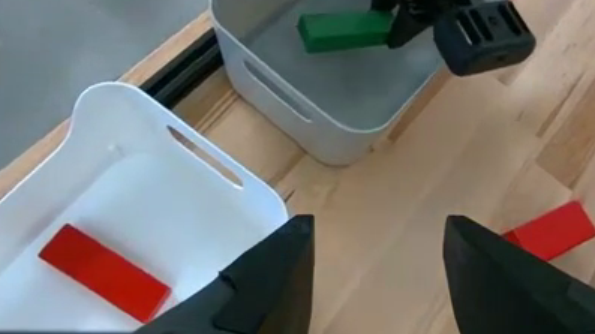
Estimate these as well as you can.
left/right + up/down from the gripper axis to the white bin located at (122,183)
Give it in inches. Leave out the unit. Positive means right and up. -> -6.2, -2.8
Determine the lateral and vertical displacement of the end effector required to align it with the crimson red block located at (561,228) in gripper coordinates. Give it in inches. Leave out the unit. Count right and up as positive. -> +5.6, -4.2
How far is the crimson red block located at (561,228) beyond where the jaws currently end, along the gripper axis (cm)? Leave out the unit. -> 20.4
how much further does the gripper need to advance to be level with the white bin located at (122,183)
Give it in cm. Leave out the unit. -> 20.0
